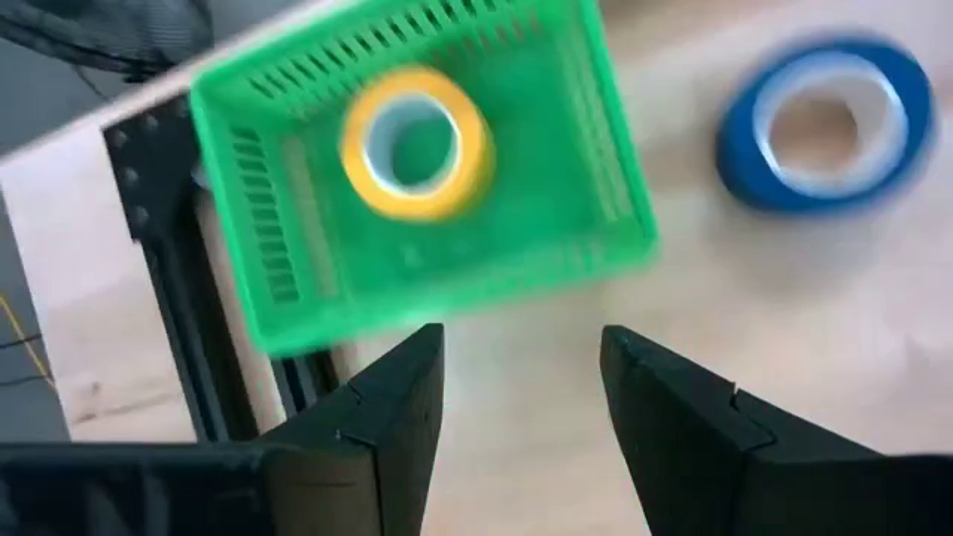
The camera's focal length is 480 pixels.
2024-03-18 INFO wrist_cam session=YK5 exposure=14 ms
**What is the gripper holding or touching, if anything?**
The gripper's jaws are open and it isn't holding anything.

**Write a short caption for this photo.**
Gripper above a tabletop workspace

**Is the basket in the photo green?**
Yes, the basket is green.

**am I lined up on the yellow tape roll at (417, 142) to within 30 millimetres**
No.

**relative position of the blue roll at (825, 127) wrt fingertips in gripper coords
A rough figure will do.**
Right by 122 millimetres, up by 45 millimetres and forward by 95 millimetres.

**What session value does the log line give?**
The log line gives the session as YK5.

